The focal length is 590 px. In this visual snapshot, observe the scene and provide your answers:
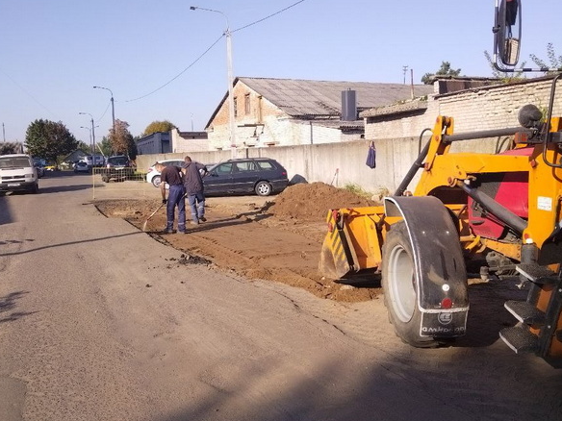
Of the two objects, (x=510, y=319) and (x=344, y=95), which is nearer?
(x=510, y=319)

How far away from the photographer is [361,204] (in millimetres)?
17869

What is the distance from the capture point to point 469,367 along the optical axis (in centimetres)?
481

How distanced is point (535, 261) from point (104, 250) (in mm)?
8870

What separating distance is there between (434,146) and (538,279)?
2589 millimetres

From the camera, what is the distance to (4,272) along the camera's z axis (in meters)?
9.34

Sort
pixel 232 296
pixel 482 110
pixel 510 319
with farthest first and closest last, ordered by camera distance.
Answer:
pixel 482 110, pixel 232 296, pixel 510 319

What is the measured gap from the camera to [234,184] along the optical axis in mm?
23567

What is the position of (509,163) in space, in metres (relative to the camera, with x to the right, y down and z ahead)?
(2.01, -0.41, 5.17)

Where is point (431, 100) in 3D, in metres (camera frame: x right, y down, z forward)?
(5.47, -4.01, 21.33)

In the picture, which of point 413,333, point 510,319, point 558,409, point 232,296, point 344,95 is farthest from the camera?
point 344,95

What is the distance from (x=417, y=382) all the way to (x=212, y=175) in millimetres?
19580

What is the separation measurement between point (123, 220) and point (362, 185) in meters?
8.49

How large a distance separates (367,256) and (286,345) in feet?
6.10

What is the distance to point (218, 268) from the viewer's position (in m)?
9.38

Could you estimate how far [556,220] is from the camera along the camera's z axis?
14.0 feet

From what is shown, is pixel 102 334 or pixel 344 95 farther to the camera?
pixel 344 95

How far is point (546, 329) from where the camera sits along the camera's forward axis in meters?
3.50

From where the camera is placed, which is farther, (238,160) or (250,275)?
(238,160)

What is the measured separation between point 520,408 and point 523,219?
1.66 m

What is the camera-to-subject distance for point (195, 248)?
1142 centimetres

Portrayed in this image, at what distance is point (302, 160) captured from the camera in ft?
84.7

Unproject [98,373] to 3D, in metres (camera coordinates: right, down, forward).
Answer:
(-1.56, 1.40, 5.04)
